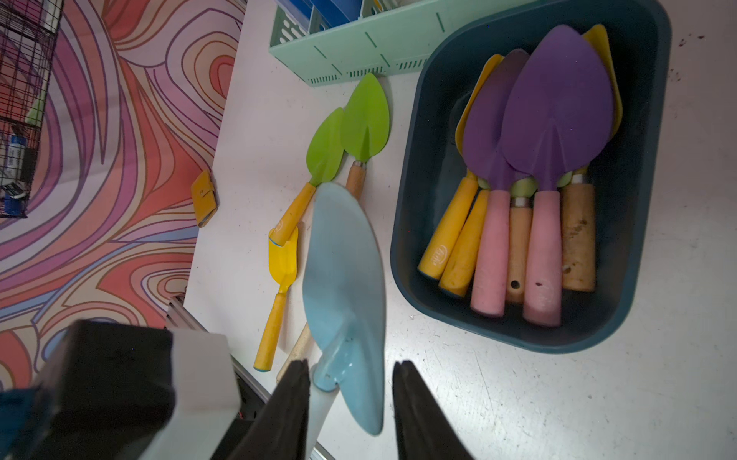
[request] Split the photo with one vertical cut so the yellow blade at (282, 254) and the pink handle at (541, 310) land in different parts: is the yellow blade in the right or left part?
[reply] left
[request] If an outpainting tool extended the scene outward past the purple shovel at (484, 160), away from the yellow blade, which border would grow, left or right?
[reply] right
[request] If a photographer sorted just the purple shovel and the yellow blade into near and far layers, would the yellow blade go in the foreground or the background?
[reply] the background
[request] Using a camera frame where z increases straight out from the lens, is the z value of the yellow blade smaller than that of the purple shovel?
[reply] no
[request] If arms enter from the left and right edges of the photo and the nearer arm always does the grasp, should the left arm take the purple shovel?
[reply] no
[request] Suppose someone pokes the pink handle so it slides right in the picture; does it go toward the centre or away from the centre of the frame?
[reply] away from the centre
